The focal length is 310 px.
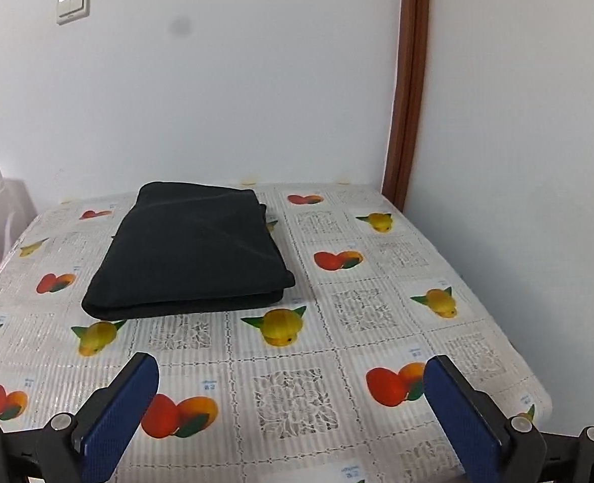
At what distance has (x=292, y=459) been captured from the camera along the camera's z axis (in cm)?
24.4

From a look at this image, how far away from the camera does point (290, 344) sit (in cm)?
36.7

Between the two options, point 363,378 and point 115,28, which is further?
point 115,28

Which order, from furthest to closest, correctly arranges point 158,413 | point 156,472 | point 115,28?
point 115,28, point 158,413, point 156,472

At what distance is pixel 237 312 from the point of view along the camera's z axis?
41.0 cm

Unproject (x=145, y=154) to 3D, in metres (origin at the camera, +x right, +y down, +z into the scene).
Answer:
(-0.368, -0.220, 0.687)

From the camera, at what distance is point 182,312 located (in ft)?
1.303

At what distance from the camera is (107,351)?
1.069ft

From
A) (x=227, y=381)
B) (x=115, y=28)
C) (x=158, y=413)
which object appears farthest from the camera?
(x=115, y=28)

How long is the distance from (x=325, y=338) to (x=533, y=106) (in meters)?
0.501

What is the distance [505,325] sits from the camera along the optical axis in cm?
48.2

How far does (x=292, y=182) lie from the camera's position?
80.5 centimetres

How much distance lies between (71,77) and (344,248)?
2.465ft

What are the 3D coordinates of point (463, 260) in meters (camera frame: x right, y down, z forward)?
(0.360, 0.035, 0.611)

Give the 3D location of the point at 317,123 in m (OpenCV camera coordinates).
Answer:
(0.051, -0.293, 0.740)

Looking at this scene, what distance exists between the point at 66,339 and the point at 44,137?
58.8 centimetres

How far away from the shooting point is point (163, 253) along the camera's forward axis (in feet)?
1.327

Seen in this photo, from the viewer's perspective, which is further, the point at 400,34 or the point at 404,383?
the point at 400,34

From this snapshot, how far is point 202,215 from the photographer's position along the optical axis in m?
0.487

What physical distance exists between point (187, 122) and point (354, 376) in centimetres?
64.2

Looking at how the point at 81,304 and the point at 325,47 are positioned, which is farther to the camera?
the point at 325,47

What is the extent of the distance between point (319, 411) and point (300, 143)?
0.630 meters

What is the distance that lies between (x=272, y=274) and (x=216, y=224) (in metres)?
0.133
